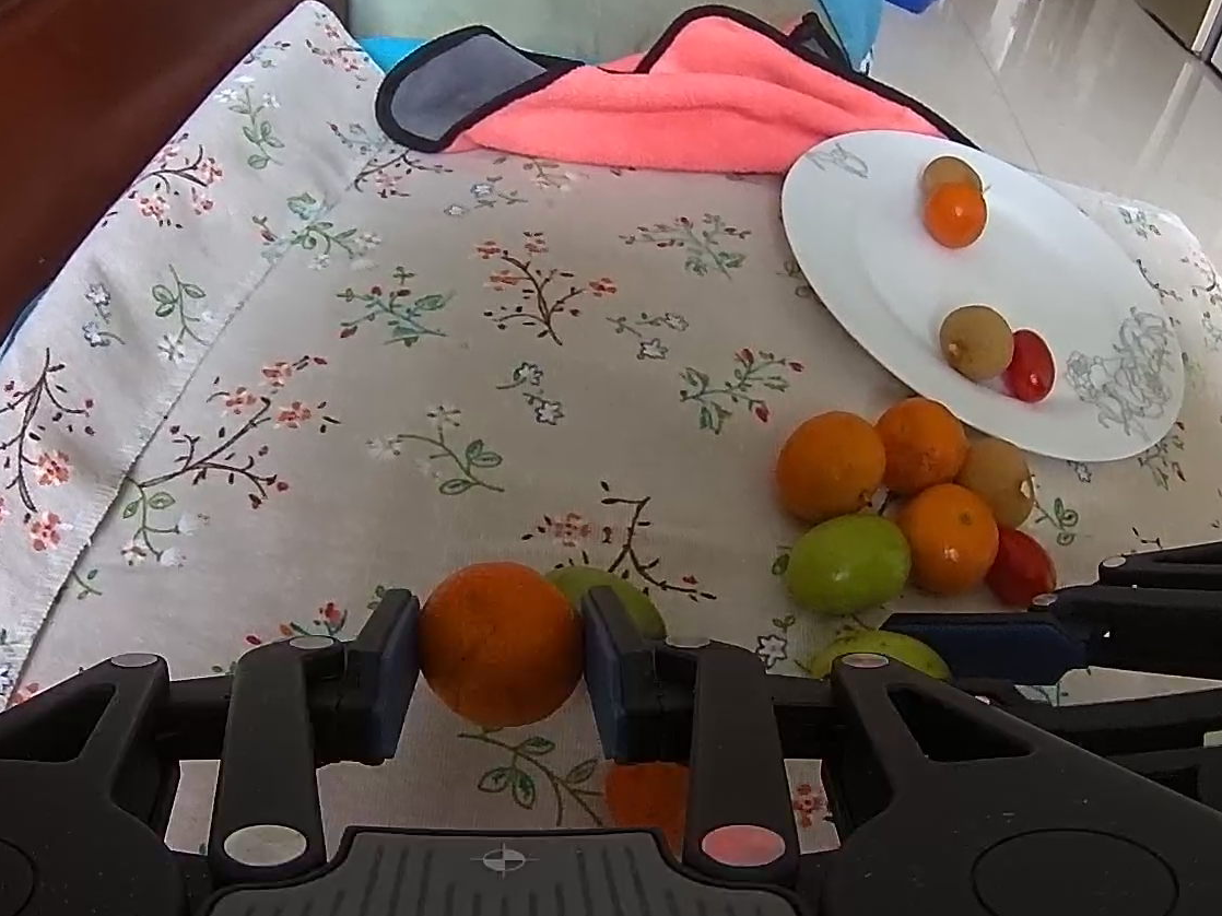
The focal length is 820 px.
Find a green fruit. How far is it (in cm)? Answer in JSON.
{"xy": [854, 561], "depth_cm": 20.0}
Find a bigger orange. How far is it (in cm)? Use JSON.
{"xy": [502, 639], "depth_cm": 13.5}
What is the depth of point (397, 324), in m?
0.276
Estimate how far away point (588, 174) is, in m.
0.352
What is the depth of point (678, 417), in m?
0.256
